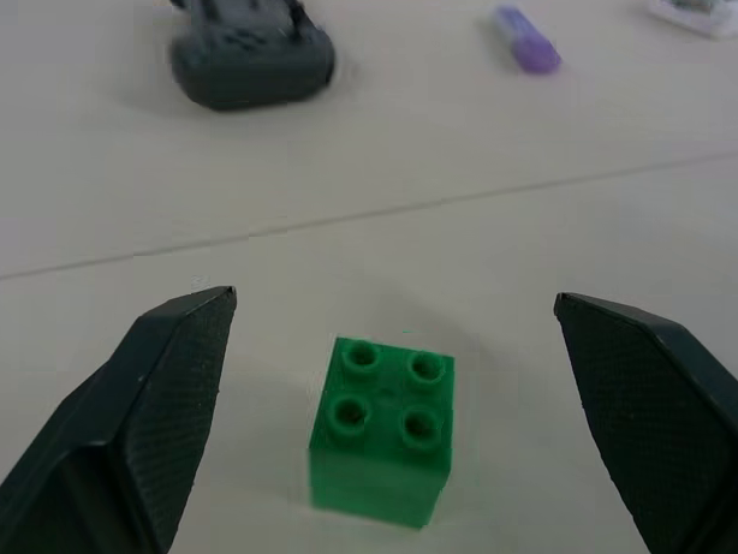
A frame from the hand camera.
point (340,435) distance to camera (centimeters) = 10.7
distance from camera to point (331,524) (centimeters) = 12.2
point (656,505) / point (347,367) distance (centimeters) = 6.9
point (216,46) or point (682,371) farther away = point (216,46)
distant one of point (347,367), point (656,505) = point (347,367)
